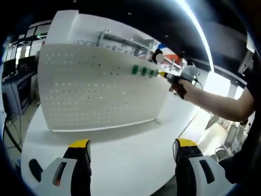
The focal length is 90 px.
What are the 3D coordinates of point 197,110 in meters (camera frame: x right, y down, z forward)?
(1.218, 0.188, 1.250)

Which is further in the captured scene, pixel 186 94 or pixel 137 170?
pixel 186 94

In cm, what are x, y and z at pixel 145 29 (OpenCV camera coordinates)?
(49.2, -254.5, 234.2)

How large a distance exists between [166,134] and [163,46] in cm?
407.3

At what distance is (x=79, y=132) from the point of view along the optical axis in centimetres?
34.2

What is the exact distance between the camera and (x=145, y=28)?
7.513ft

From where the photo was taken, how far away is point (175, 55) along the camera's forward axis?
385.1 centimetres

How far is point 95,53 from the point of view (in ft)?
0.81

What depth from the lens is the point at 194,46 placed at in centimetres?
241.5

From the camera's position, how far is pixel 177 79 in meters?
0.33

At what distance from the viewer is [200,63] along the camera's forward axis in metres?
3.57

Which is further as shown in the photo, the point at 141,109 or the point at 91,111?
the point at 141,109

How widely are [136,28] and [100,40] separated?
1676 mm

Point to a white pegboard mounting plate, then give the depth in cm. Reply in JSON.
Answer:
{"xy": [90, 94], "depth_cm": 30.4}

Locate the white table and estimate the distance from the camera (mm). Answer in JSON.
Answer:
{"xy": [122, 163], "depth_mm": 269}

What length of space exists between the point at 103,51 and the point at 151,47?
2796 mm

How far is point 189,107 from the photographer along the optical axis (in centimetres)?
125.0

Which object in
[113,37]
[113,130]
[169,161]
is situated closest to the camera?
[169,161]

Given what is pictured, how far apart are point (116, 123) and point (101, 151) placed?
183 mm
